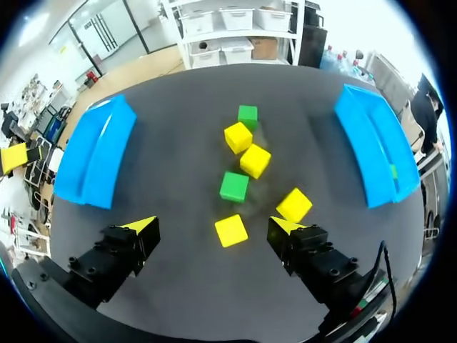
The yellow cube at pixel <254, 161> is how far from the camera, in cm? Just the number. 18.4
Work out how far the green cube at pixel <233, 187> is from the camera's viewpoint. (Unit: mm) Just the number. 168
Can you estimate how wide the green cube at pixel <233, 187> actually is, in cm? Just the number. 2.8
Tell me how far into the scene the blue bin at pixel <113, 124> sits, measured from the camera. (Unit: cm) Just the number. 22.3
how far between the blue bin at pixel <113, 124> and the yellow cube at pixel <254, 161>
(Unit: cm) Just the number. 25.6
